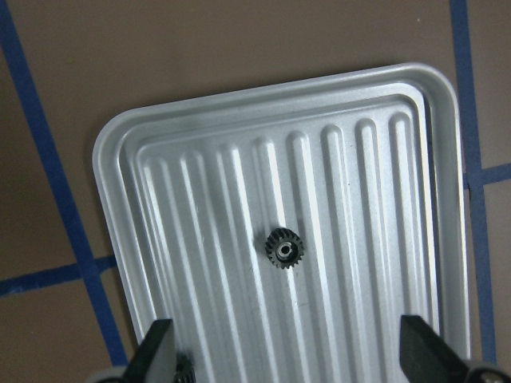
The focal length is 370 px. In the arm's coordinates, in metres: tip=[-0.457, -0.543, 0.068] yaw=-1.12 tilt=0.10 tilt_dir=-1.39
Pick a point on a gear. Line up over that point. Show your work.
Gear: pixel (284, 245)
Going straight down, the gripper lands at: (266, 270)
Offset right in the picture ≈ 0.010 m
Offset up in the picture ≈ 0.018 m
Picture right, in the arm's axes = (cos(yaw), sin(yaw)) = (cos(-1.12), sin(-1.12)) = (0.436, -0.900)
Picture up, in the arm's axes = (-sin(yaw), cos(yaw)) = (0.900, 0.436)
Move = offset right × picture right + offset up × picture up = 0.010 × (0.436, -0.900) + 0.018 × (0.900, 0.436) = (0.021, -0.001) m
New position = tip + move = (-0.457, -0.543) + (0.021, -0.001) = (-0.436, -0.544) m
Length of the move = √(0.021² + (-0.001)²) = 0.021 m
Lined up before the move (within 0.02 m)? 0.021 ≥ 0.02, so no
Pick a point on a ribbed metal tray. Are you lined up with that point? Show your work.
Ribbed metal tray: pixel (346, 159)
Going straight down, the gripper lands at: (266, 270)
Offset right in the picture ≈ 0.049 m
Offset up in the picture ≈ 0.066 m
Picture right, in the arm's axes = (cos(yaw), sin(yaw)) = (cos(-1.12), sin(-1.12)) = (0.436, -0.900)
Picture up, in the arm's axes = (-sin(yaw), cos(yaw)) = (0.900, 0.436)
Move = offset right × picture right + offset up × picture up = 0.049 × (0.436, -0.900) + 0.066 × (0.900, 0.436) = (0.081, -0.015) m
New position = tip + move = (-0.457, -0.543) + (0.081, -0.015) = (-0.376, -0.558) m
Length of the move = √(0.081² + (-0.015)²) = 0.082 m
Lined up (within 0.02 m)? 0.082 ≥ 0.02, so no
